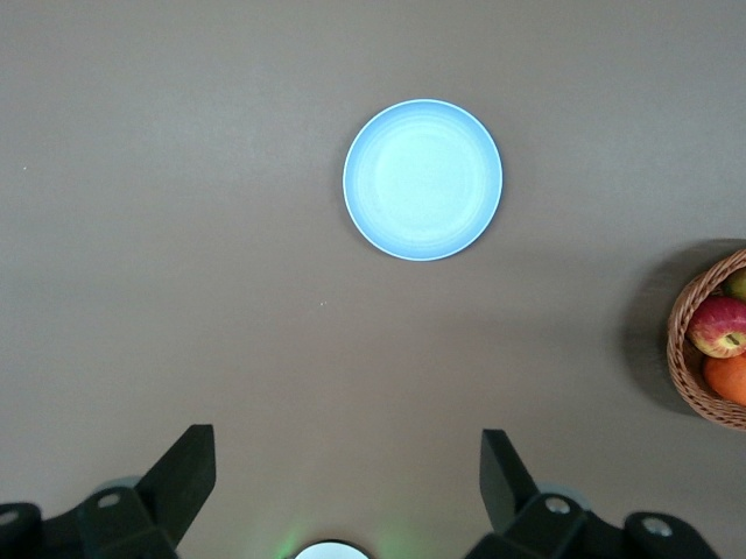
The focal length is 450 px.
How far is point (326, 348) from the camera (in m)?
0.646
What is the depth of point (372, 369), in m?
0.648
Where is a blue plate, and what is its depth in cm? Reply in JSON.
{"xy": [423, 169], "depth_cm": 57.9}
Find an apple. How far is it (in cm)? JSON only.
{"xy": [716, 331], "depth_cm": 52.7}
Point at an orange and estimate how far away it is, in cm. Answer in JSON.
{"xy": [724, 373], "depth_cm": 55.0}
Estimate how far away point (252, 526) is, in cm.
71.7
